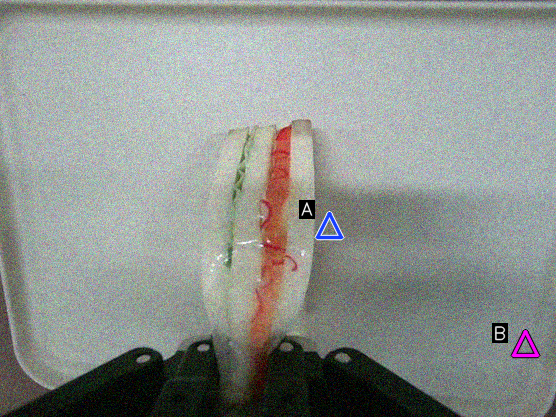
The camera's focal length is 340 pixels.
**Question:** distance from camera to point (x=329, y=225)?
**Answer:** 21.6 cm

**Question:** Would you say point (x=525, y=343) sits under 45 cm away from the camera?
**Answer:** yes

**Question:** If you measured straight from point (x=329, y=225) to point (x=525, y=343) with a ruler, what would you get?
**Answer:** 15.4 cm

